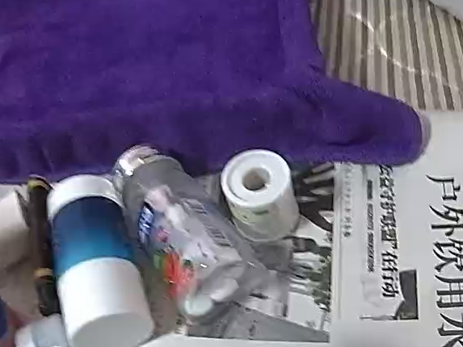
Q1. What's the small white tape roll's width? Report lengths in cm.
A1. It's about 2.7cm across.

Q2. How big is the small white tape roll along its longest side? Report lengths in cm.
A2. About 4.2cm, I think.

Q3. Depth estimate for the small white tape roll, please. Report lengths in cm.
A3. Looks like 21.4cm.

